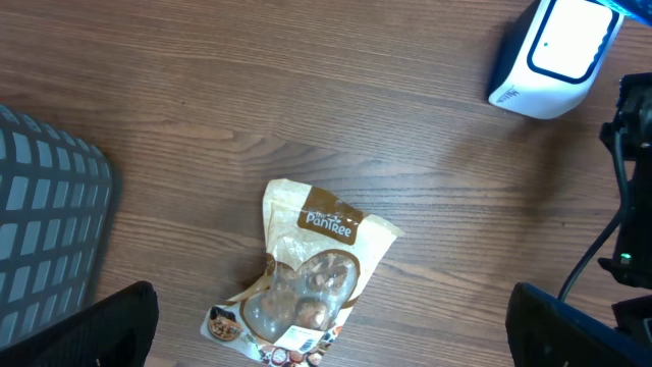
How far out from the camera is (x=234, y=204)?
0.405 metres

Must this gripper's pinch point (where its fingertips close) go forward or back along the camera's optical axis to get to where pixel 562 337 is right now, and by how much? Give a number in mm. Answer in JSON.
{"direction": "back", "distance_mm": 27}

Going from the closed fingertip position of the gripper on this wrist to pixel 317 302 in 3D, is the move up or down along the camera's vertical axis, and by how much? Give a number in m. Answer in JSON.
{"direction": "down", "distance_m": 0.091}

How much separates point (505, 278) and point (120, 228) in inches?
18.79

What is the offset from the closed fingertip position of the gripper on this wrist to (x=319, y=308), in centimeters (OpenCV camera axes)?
(-0.8, 9.7, 25.7)

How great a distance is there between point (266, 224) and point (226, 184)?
8.0 cm

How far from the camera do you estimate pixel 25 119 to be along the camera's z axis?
26.6cm

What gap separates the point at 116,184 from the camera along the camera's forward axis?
40.3 centimetres

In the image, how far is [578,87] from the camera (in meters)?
0.359

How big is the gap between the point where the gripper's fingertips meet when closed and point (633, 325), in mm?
286

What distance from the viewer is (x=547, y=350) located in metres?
0.072

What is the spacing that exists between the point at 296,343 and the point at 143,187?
0.853 ft

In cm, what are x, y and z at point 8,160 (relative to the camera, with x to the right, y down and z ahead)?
(-22.1, -1.7, 22.6)

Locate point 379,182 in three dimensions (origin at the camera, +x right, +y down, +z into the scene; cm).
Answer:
(6.4, -0.3, 41.1)

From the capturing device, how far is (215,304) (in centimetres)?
39.7

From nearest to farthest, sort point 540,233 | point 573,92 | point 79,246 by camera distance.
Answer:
point 79,246
point 573,92
point 540,233

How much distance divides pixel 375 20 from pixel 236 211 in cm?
30.0

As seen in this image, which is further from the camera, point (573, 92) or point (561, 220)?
point (561, 220)

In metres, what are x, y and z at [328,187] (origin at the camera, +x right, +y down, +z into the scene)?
(0.001, 0.002, 0.409)

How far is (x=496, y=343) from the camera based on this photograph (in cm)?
40.2

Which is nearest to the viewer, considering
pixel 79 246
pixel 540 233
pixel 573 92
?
pixel 79 246

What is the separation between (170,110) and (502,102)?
16.23 inches

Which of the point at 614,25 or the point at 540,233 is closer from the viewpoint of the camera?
the point at 614,25

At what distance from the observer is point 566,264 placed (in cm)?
41.1

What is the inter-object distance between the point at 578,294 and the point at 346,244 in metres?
0.303

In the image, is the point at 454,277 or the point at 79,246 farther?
the point at 454,277

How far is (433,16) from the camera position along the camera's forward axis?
42.8 cm
